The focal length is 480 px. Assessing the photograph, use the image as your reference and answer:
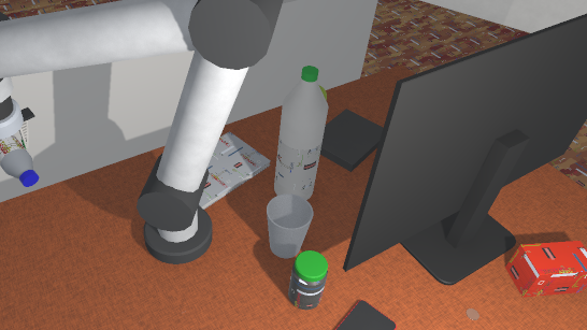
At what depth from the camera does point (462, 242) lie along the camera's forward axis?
1.004 m

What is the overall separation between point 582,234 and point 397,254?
41.2cm

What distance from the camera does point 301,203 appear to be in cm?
93.1

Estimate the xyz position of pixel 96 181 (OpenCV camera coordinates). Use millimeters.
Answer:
(-441, 36, 1042)

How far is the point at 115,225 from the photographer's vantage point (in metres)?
0.961

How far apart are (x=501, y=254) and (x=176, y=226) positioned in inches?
25.42

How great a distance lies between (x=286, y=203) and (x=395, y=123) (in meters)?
0.381

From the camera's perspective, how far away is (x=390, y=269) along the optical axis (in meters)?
0.959

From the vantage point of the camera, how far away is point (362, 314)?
0.873 metres

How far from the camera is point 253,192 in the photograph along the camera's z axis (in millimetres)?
1066

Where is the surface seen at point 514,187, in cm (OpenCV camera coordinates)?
(50.6, 5.2, 116.3)

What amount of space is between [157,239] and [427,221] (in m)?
0.501

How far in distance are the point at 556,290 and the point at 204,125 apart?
2.381ft

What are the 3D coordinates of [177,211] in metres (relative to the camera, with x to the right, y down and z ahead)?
(-0.199, 0.079, 0.814)

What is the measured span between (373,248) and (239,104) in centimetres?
75.6

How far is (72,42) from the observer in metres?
0.607

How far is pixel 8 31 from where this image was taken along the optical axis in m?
0.618

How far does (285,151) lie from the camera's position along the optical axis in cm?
96.8
